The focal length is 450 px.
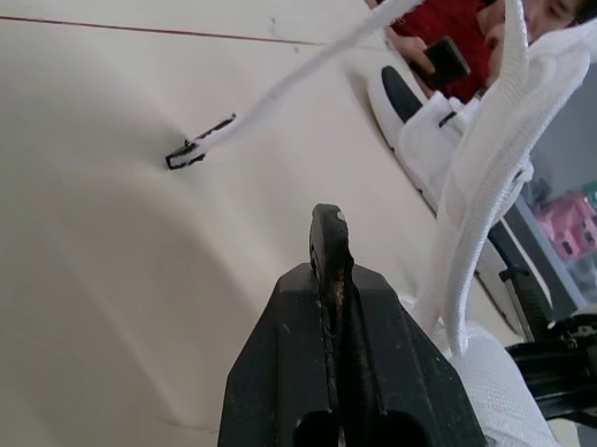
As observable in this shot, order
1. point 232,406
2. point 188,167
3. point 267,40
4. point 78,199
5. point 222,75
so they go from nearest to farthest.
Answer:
point 232,406 < point 78,199 < point 188,167 < point 222,75 < point 267,40

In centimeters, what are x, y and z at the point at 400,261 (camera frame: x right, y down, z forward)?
(6.1, 2.3, 27.2)

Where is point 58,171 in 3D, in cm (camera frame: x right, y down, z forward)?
(-6.5, -1.4, 12.0)

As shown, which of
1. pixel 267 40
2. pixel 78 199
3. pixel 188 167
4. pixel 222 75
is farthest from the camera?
pixel 267 40

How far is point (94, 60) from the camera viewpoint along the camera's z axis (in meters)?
0.15

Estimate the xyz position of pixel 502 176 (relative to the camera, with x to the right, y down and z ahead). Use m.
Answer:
(0.037, -0.009, 0.085)

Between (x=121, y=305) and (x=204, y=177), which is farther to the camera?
(x=204, y=177)

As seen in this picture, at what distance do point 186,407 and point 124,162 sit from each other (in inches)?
3.00

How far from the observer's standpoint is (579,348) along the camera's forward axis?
21.1 cm

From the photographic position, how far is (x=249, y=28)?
0.27 meters

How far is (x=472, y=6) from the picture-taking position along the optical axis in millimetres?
995

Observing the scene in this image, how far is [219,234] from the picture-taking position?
0.16 m

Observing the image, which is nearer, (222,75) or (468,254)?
(468,254)

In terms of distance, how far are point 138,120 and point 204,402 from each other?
96mm

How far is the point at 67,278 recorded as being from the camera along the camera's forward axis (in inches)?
4.22

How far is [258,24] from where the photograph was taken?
0.932 feet

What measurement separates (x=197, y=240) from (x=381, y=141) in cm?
24.1

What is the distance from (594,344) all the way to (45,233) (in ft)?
0.74

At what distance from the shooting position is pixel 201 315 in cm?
13.4

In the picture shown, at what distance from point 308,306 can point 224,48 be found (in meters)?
0.19

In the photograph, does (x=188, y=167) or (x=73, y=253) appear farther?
(x=188, y=167)

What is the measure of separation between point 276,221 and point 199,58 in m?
0.08

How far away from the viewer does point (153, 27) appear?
0.19 meters
